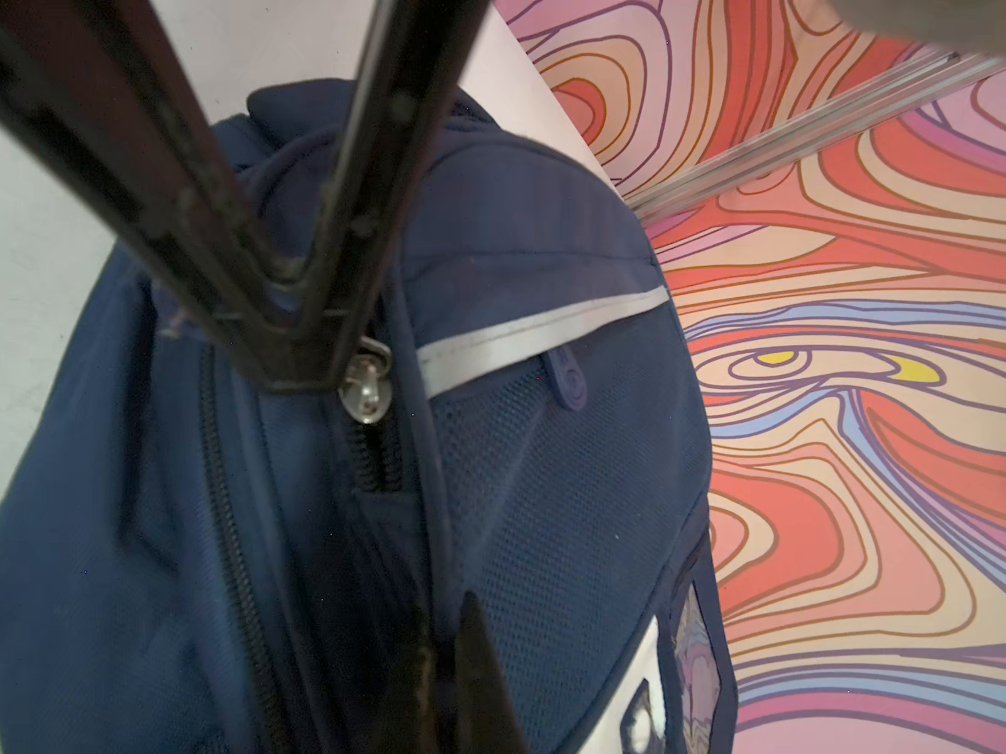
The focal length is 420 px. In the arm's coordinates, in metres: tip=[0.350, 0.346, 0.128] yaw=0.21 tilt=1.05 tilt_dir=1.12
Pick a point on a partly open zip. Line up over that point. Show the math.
Partly open zip: pixel (373, 463)
Going straight down, the gripper lands at: (458, 618)
Offset right in the picture ≈ -0.024 m
Offset up in the picture ≈ 0.031 m
Picture right, in the arm's axes = (cos(yaw), sin(yaw)) = (cos(0.21), sin(0.21)) = (0.978, 0.208)
Picture up, in the arm's axes = (-sin(yaw), cos(yaw)) = (-0.208, 0.978)
Move = offset right * picture right + offset up * picture up = -0.024 * (0.978, 0.208) + 0.031 * (-0.208, 0.978) = (-0.030, 0.025) m
Goal = tip + move = (0.350, 0.346) + (-0.030, 0.025) = (0.320, 0.371) m
Length of the move = sqrt((-0.030)^2 + 0.025^2) = 0.039 m
Lined up before the move (within 0.02 m)? 0.039 >= 0.02, so no
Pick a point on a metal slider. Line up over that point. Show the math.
Metal slider: pixel (366, 393)
Going straight down, the gripper lands at: (458, 618)
Offset right in the picture ≈ -0.030 m
Offset up in the picture ≈ 0.043 m
Picture right, in the arm's axes = (cos(yaw), sin(yaw)) = (cos(0.21), sin(0.21)) = (0.978, 0.208)
Picture up, in the arm's axes = (-sin(yaw), cos(yaw)) = (-0.208, 0.978)
Move = offset right * picture right + offset up * picture up = -0.030 * (0.978, 0.208) + 0.043 * (-0.208, 0.978) = (-0.038, 0.036) m
Goal = tip + move = (0.350, 0.346) + (-0.038, 0.036) = (0.312, 0.382) m
Length of the move = sqrt((-0.038)^2 + 0.036^2) = 0.052 m
Lined up before the move (within 0.02 m)? 0.052 >= 0.02, so no
